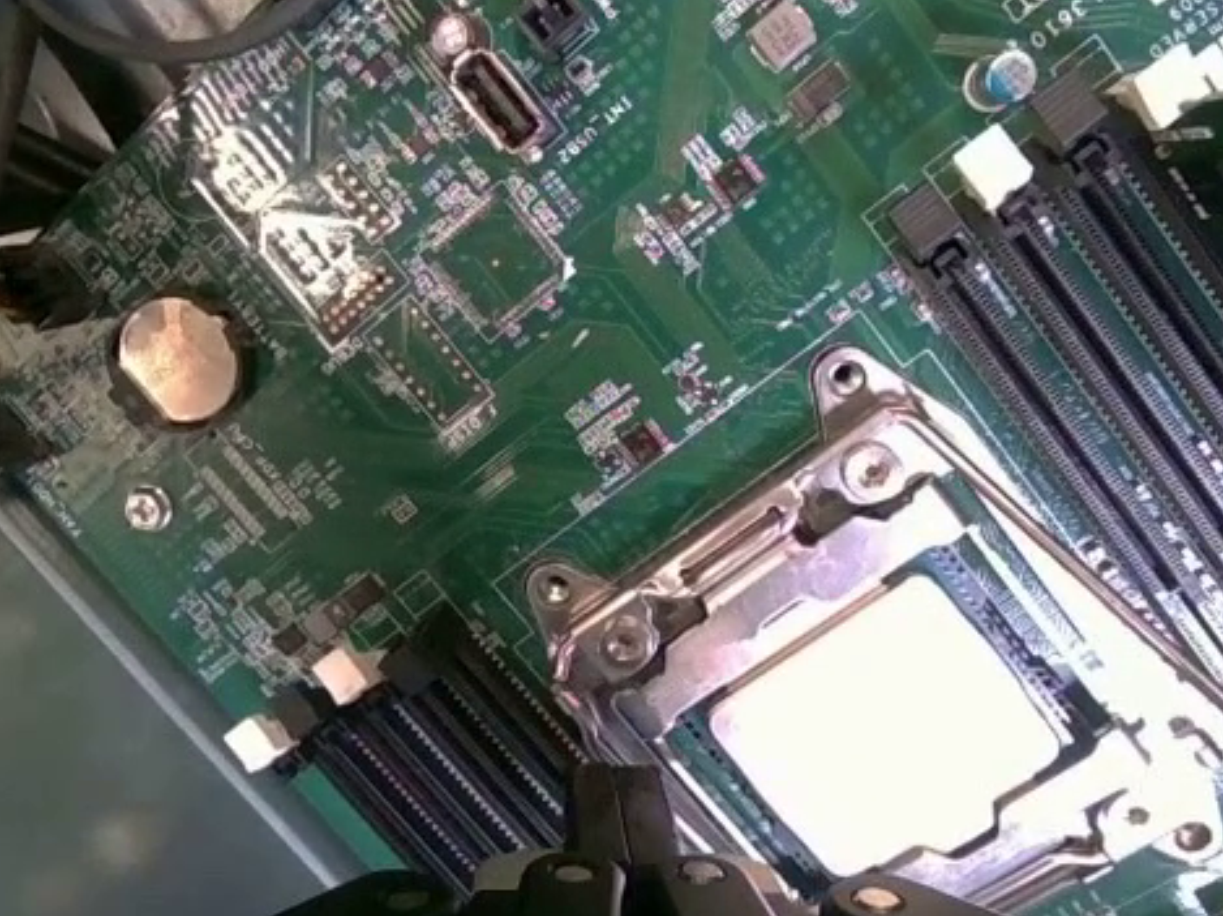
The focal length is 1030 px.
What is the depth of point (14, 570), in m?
0.171
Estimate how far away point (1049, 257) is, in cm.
14.1
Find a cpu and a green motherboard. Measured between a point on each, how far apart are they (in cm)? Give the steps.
Cpu: pixel (893, 716), depth ≈ 15.9 cm
Green motherboard: pixel (486, 233), depth ≈ 15.5 cm
Offset in the image plane ≈ 9.7 cm
Depth offset = 15.9 - 15.5 = 0.4 cm
Straight-line distance = √(offset in the image plane² + depth offset²) = √(9.7² + 0.4²) = 9.7 cm
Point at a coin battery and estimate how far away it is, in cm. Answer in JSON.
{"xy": [181, 358], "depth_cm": 16.2}
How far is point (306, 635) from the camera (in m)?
0.178
